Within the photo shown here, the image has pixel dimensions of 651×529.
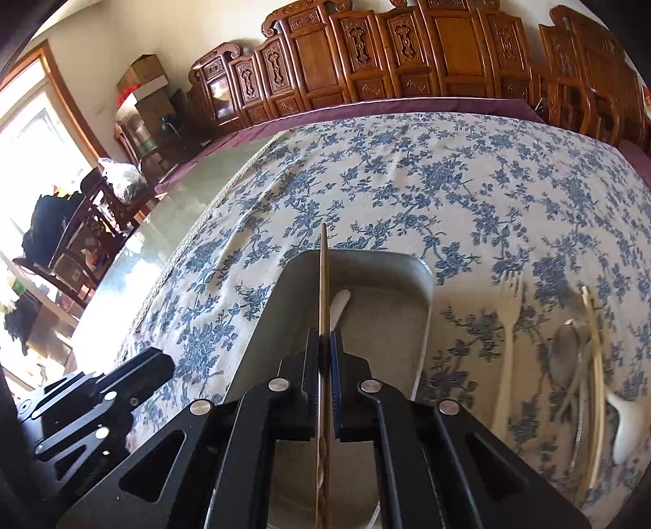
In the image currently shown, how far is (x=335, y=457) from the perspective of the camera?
15.4 centimetres

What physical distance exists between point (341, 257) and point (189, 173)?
30.75 inches

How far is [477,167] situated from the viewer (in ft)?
0.97

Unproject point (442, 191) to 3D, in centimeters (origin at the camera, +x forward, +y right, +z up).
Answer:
(28.4, 15.2, 10.6)

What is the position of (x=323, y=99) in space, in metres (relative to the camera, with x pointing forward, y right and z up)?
(1.072, -0.004, 0.906)

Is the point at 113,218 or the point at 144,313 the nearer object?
the point at 144,313

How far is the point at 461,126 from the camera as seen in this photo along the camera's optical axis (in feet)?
1.25

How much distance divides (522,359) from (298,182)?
1.320 ft

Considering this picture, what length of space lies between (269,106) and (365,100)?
571mm

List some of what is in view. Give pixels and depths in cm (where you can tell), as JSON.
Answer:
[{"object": "thin brown chopstick", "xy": [324, 285]}, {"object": "blue-flowered tablecloth", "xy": [407, 183], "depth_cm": 31.6}, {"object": "white ceramic spoon", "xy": [627, 427]}, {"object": "cream fork", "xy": [507, 346], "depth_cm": 15.9}, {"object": "metal spoon", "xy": [568, 350]}, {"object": "metal tray", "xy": [423, 309]}]

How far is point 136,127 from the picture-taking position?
1187mm

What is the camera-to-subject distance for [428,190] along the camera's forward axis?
29.6 cm

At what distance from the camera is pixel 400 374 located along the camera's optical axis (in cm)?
17.9

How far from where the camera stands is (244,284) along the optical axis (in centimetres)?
29.6

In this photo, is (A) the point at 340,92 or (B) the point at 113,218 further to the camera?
(B) the point at 113,218

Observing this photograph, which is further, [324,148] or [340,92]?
[340,92]

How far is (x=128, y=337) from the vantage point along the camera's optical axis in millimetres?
316

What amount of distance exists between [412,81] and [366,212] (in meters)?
1.03
